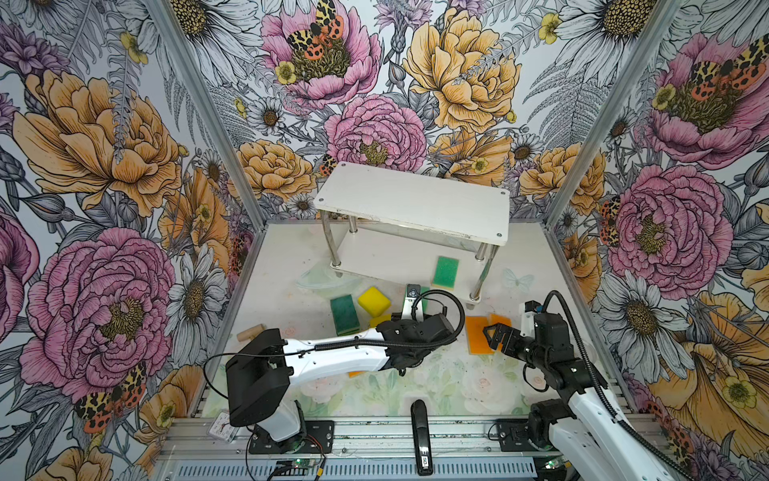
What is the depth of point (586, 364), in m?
0.534
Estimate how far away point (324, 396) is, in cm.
81.7
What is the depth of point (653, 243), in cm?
79.1
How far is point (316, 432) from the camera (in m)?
0.753
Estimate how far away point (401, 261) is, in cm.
103.6
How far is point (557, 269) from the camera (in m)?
1.108
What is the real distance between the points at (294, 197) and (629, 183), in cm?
111.5
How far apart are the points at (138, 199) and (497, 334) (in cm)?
88.3
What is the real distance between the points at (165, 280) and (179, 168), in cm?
30.0
